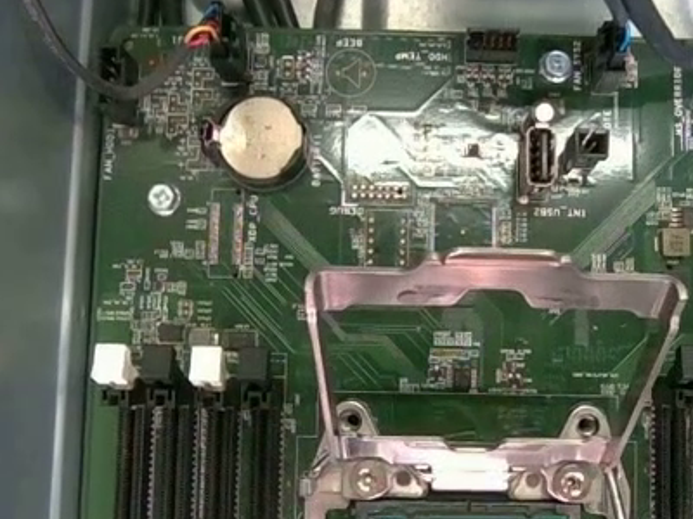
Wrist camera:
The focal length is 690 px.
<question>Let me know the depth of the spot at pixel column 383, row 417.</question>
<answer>6.3 inches.</answer>
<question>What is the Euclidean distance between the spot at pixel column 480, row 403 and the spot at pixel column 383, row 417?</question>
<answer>0.9 inches.</answer>
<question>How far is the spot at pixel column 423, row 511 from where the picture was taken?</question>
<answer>5.9 inches.</answer>
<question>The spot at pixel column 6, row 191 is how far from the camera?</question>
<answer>5.6 inches.</answer>
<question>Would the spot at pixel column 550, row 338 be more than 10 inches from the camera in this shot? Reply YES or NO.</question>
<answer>NO.</answer>
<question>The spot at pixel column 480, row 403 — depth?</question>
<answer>6.2 inches.</answer>
